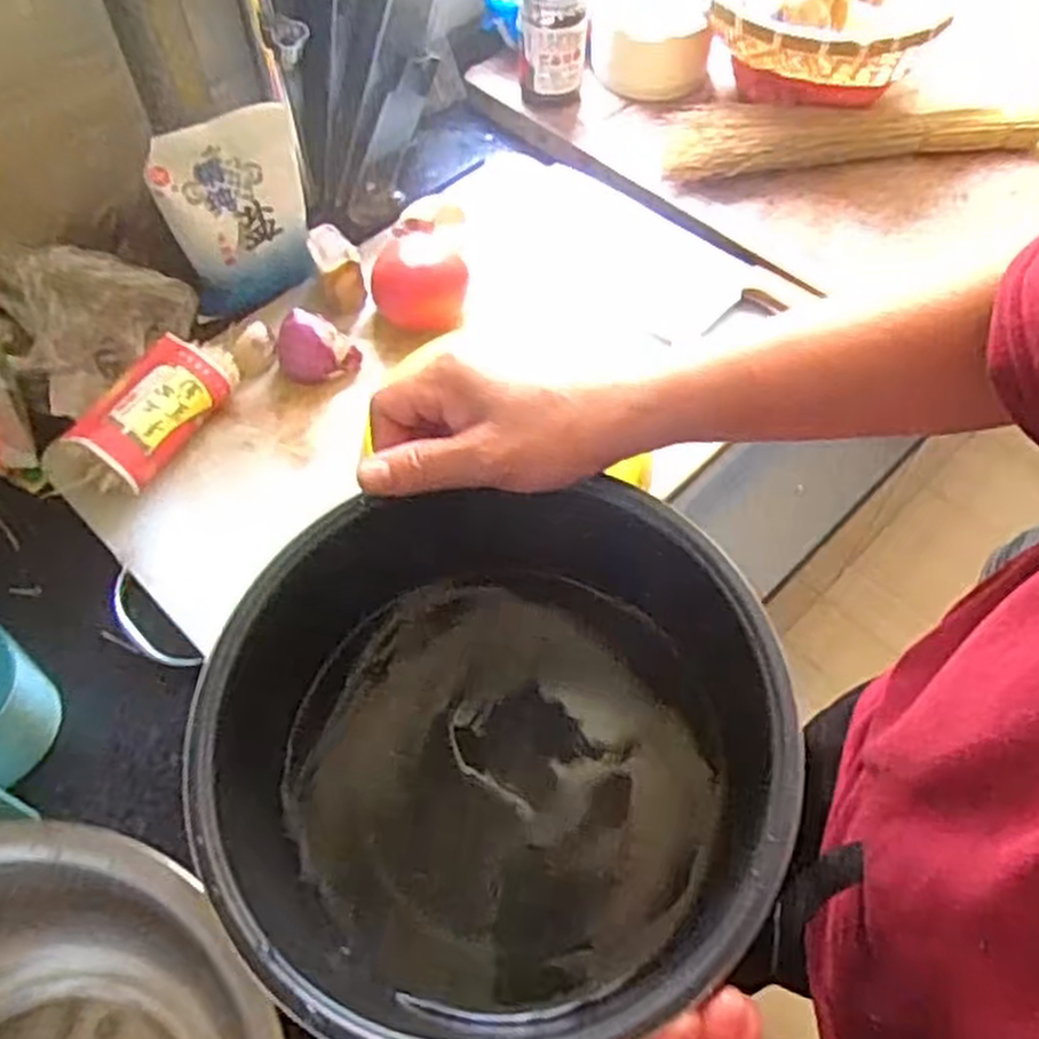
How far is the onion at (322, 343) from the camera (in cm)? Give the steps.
Edge pixels: (275, 351), (361, 351)
True size ≈ 6.4 cm
Size in the image = 361 - 275 = 86 px
Focal length ≈ 890 px
Depth = focal length * true size / size in the image = 890 * 6.4 / 86 = 66.2 cm
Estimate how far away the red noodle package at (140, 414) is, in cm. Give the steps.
Edge pixels: (63, 495), (214, 347)
True size ≈ 14.9 cm
Size in the image = sqrt((214 - 63)^2 + (495 - 347)^2) = 211 px
Depth = focal length * true size / size in the image = 890 * 14.9 / 211 = 62.8 cm
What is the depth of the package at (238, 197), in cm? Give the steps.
Edge pixels: (209, 119), (268, 300)
True size ≈ 14.6 cm
Size in the image = sqrt((268 - 209)^2 + (300 - 119)^2) = 190 px
Depth = focal length * true size / size in the image = 890 * 14.6 / 190 = 68.4 cm
